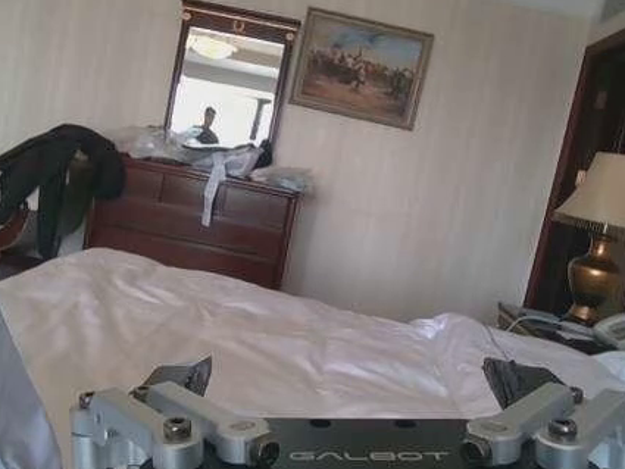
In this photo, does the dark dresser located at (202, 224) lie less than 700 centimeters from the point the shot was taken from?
Yes.
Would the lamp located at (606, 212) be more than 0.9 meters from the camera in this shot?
Yes.
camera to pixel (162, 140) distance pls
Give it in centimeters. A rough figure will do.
About 337 centimeters.
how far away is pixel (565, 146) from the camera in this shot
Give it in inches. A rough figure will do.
About 142 inches.
